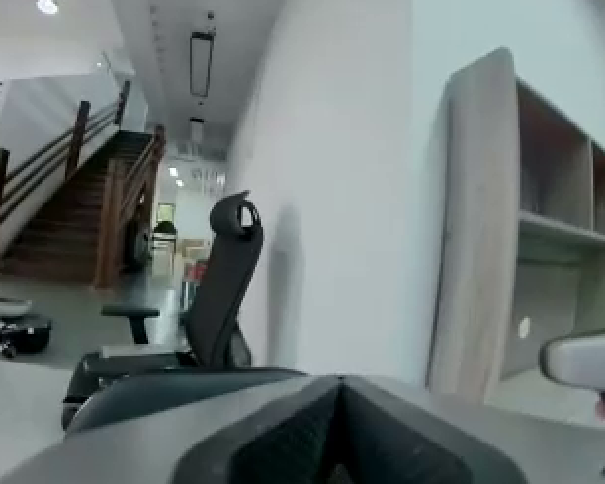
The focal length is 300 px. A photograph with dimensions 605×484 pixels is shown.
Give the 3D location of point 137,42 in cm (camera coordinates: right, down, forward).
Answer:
(-161.2, -186.6, 235.6)

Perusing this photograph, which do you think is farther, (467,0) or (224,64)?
(224,64)

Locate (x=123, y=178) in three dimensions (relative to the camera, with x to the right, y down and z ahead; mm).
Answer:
(-1782, -611, 2738)

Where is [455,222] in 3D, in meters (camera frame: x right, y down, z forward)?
(0.242, -0.031, 0.433)

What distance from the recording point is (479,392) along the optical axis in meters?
0.35

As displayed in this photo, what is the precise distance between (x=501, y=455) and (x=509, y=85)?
472mm

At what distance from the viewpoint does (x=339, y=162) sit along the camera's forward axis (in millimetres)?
694

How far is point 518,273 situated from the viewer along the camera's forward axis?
542 millimetres

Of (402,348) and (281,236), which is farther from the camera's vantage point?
(281,236)

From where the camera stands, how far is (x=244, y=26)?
2.30 meters

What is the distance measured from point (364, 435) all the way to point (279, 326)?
1.00 metres

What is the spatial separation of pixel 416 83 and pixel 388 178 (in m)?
0.17

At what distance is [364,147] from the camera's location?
576 mm

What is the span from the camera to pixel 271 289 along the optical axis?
4.009ft

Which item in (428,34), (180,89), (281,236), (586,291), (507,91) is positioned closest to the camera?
(507,91)

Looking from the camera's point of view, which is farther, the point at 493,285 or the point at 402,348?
the point at 402,348

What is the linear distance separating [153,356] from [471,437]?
3.642ft

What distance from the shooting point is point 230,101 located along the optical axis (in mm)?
3711

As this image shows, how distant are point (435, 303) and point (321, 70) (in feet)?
2.67

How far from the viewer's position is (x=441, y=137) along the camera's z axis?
1.480 ft

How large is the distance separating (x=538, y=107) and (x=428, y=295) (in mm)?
386

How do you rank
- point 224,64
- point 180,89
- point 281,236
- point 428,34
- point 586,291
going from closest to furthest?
point 428,34
point 586,291
point 281,236
point 224,64
point 180,89

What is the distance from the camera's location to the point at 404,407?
81 millimetres
